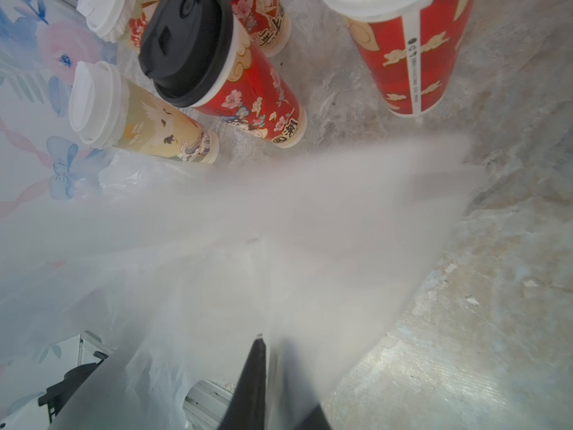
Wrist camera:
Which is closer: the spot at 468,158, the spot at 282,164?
The spot at 468,158
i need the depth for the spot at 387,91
21.7 cm
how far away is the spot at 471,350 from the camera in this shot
22.4 cm
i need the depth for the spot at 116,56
63.0 cm
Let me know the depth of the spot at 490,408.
21.5 cm
